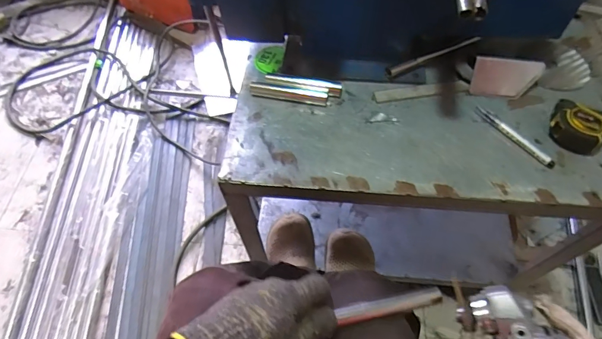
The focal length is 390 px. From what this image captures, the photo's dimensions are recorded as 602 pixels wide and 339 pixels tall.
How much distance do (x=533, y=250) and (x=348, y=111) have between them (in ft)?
2.47

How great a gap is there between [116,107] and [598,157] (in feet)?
4.21

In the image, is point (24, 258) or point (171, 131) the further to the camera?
point (171, 131)

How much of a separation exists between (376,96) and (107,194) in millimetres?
878

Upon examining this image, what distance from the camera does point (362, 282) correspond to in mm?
465

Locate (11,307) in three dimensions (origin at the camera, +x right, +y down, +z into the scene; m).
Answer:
(-0.740, 0.353, 0.988)

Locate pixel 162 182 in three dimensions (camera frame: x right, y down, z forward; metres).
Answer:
(-0.421, 0.039, 1.172)

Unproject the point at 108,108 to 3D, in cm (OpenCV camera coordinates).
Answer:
(-63.9, -20.2, 128.5)

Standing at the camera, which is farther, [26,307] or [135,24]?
[135,24]

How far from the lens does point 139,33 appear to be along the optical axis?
1433 mm

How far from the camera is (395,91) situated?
634 mm

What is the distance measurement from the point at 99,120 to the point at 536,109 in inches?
48.08

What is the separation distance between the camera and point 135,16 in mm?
1490

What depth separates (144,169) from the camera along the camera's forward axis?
117.9 cm

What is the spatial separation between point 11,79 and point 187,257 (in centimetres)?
95.8

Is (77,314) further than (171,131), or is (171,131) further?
(171,131)

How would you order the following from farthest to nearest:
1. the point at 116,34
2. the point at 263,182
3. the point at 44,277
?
the point at 116,34
the point at 44,277
the point at 263,182

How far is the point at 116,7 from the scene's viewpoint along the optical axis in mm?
1550

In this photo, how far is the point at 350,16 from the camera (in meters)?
0.60

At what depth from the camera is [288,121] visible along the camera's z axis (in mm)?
613

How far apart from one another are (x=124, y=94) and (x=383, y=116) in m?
1.02

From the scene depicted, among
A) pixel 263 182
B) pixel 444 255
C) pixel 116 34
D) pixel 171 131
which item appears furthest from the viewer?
pixel 116 34

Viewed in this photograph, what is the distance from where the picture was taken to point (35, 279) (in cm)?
101.3
